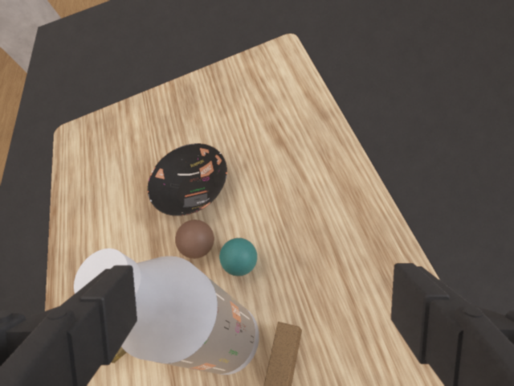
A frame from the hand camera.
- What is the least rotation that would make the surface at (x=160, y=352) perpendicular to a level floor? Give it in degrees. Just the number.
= 26
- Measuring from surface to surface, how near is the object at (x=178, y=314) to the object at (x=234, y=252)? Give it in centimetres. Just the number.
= 2.4
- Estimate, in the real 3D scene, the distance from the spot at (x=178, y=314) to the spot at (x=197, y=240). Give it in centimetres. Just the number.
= 16.7
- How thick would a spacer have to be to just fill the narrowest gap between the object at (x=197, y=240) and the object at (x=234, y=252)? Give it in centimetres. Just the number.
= 1.5
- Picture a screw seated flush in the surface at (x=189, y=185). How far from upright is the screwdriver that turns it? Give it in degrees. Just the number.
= 0
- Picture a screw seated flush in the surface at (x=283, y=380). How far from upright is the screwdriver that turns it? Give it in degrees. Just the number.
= 1
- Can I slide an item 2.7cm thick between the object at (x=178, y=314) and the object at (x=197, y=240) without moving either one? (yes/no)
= Yes.
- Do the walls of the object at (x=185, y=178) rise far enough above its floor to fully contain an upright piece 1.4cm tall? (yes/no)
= Yes.
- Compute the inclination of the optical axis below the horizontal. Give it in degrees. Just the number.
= 57
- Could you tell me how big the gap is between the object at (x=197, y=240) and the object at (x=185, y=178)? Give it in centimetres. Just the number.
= 0.7
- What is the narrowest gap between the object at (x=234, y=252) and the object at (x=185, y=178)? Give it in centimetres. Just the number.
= 4.9
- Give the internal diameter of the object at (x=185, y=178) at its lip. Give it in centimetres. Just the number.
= 9.9
